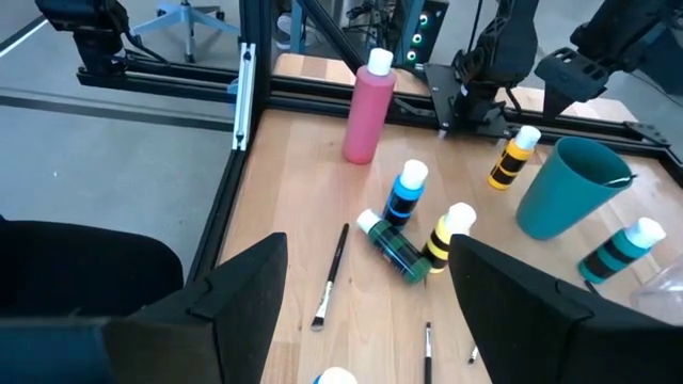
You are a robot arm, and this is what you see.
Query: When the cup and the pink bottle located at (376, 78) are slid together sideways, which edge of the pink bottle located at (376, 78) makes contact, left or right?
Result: Right.
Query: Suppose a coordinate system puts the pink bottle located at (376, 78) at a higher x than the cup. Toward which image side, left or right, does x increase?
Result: Left.
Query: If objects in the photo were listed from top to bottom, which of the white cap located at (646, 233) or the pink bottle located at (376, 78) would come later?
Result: The white cap.
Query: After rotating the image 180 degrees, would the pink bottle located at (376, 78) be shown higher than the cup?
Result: No.
